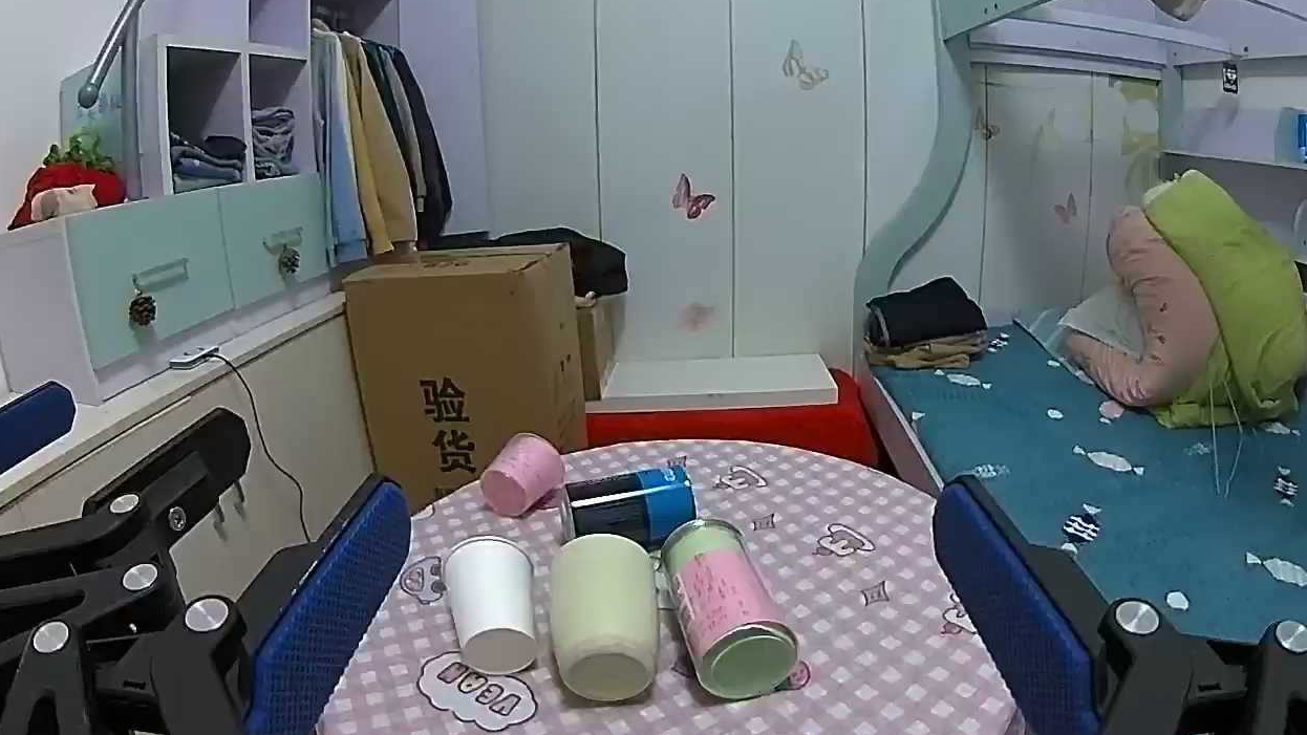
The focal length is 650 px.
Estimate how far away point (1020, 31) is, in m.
1.68
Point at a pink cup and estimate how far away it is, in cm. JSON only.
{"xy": [519, 474], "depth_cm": 60.8}
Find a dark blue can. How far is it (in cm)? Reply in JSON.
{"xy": [631, 500], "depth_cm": 53.7}
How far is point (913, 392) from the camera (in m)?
1.54
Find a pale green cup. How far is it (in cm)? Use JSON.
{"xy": [603, 613], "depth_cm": 37.7}
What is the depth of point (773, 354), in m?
2.01
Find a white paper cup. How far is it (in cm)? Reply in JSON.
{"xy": [490, 603], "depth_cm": 40.3}
